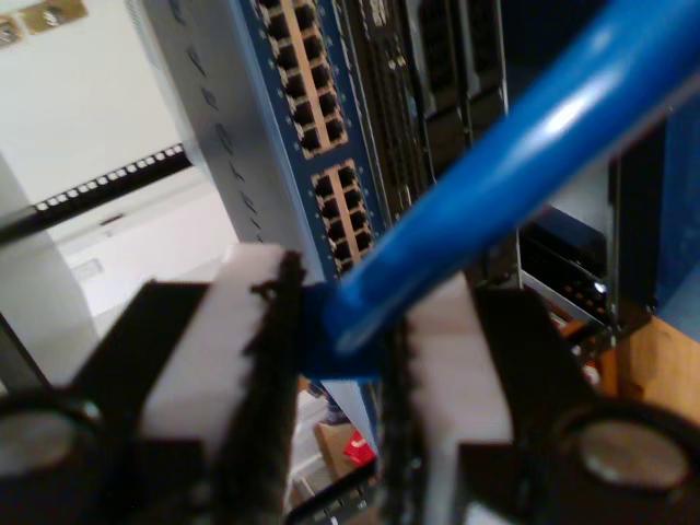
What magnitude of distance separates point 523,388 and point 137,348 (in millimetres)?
43

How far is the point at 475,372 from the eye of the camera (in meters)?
0.07

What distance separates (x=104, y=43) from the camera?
2702mm

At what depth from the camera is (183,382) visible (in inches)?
2.80

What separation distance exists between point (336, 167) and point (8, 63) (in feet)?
8.82

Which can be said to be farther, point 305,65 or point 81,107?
point 81,107

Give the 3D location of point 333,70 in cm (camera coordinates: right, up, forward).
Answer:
(-1.2, 9.2, 32.2)

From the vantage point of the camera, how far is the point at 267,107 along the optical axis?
0.32 metres

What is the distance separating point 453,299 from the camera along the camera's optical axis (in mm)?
89

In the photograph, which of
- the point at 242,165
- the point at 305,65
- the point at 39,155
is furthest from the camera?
the point at 39,155

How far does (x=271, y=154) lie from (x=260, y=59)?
6.5 cm

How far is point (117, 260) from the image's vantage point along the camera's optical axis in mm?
3191

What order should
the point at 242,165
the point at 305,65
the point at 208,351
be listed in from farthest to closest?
the point at 242,165 → the point at 305,65 → the point at 208,351

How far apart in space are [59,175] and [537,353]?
2963 millimetres

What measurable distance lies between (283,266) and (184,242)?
328.5cm

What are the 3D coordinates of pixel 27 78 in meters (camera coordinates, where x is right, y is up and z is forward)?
(-1.287, 0.710, 2.616)

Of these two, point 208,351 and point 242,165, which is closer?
point 208,351

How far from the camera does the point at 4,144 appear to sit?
8.631 ft

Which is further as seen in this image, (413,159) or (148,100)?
(148,100)

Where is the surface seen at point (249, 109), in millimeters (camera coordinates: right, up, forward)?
(-57, 80, 354)

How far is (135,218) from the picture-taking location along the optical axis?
3.18 metres

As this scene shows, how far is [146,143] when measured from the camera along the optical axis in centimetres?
285.5

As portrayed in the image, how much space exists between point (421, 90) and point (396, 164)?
41 mm
